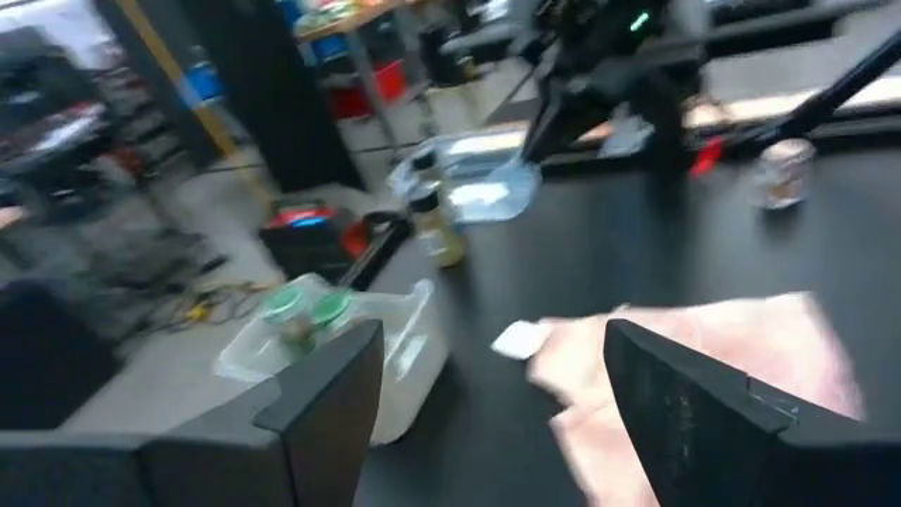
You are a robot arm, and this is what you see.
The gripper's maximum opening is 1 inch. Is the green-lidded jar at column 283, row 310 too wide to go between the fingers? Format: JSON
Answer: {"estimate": true}
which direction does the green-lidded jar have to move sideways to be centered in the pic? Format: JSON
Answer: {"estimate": "right"}
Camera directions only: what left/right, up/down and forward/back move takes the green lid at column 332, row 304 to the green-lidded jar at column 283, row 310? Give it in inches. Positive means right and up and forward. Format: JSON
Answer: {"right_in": -2.1, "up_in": -0.3, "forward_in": 1.0}
